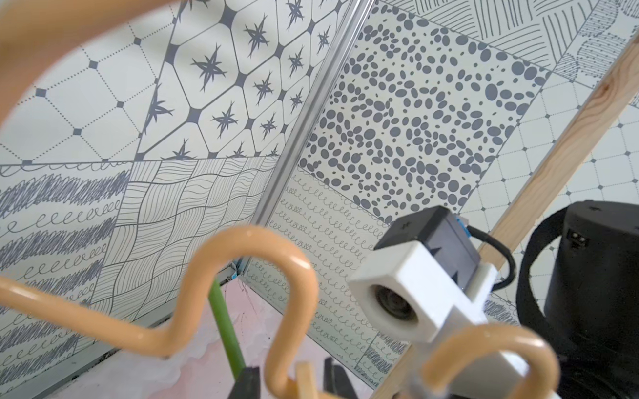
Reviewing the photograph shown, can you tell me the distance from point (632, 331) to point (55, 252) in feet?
1.393

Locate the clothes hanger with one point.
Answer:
[250,232]

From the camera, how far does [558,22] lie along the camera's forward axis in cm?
54.6

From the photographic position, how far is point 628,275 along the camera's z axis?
0.501ft

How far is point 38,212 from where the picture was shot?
26.7cm

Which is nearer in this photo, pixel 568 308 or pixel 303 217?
pixel 568 308

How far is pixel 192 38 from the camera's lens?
1.081 feet

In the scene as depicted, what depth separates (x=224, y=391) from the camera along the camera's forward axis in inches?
18.34

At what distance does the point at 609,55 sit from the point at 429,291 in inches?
23.98

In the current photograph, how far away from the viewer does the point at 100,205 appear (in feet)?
1.067

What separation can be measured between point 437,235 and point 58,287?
15.27 inches

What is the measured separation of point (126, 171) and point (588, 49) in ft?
2.206

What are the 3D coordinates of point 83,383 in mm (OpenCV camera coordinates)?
(-287, 209, 373)

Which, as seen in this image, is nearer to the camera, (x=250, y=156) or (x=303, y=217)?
(x=250, y=156)

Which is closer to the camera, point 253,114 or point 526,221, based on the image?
point 526,221

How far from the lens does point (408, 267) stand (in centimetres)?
12.4

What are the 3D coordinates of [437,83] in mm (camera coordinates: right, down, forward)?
(209, -196, 613)

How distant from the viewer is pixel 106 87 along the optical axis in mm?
270
